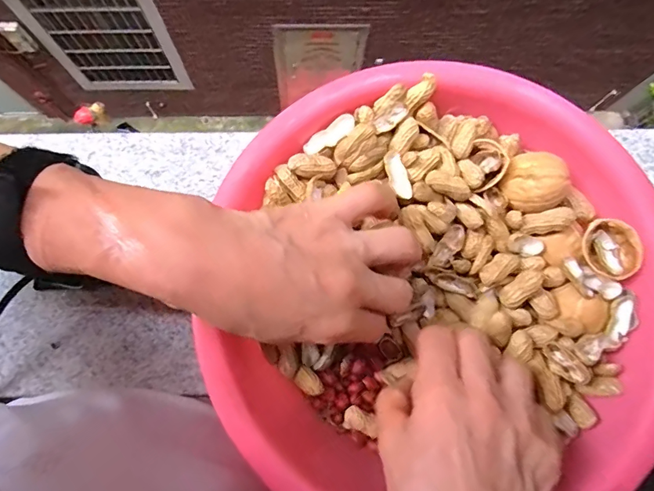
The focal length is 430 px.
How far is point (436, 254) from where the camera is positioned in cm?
28.1

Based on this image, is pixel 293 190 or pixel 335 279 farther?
pixel 293 190

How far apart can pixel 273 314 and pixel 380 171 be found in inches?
4.53

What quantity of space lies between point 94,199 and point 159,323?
133mm

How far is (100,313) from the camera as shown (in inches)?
12.15

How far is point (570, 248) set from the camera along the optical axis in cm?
26.8

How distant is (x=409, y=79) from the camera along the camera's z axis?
26.9 cm

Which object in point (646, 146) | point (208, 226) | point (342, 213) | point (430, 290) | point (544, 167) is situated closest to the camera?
point (208, 226)

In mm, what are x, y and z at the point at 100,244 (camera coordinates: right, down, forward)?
(-103, -1, 193)

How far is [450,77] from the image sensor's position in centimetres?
26.9

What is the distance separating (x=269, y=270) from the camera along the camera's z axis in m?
0.200

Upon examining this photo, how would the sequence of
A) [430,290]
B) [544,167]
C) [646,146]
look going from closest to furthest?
[544,167]
[430,290]
[646,146]

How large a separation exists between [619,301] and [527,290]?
0.054 metres

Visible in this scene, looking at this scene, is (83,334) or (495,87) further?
(83,334)

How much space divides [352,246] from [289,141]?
0.083m

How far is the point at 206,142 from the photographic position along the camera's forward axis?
33.4 centimetres

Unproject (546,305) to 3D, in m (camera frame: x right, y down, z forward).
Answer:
(0.129, 0.035, 0.261)

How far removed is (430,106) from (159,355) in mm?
249

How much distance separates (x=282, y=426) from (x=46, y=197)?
0.170 meters

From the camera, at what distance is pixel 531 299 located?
265mm

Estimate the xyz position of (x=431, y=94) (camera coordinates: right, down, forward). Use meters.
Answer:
(0.063, -0.092, 0.266)

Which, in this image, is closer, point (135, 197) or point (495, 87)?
point (135, 197)

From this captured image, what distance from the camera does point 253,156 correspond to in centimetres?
24.9
